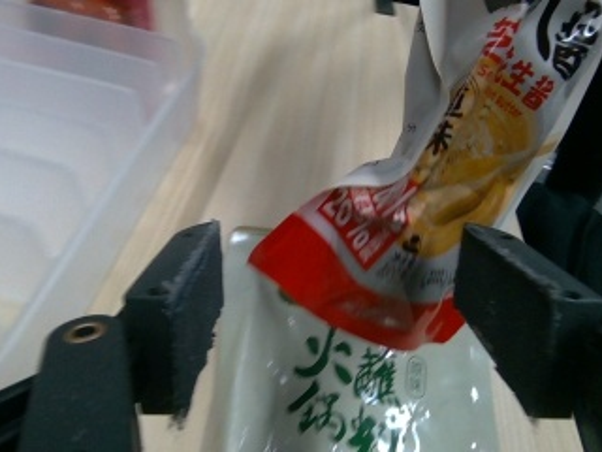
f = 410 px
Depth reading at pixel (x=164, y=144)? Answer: The camera is 8.3 inches from pixel (x=164, y=144).
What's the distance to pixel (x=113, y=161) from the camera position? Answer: Its depth is about 8.9 inches.
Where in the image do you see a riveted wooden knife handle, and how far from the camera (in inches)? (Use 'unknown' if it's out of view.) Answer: unknown
